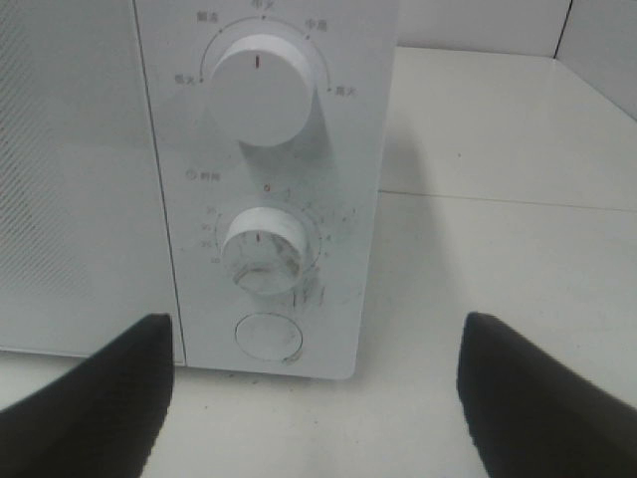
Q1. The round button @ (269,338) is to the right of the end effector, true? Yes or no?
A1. No

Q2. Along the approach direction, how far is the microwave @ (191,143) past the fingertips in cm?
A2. Approx. 10.1 cm.

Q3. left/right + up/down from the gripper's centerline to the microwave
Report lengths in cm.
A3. Approximately 5.0 cm left and 2.8 cm up.

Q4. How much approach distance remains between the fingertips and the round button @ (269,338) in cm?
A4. 12.1 cm forward.

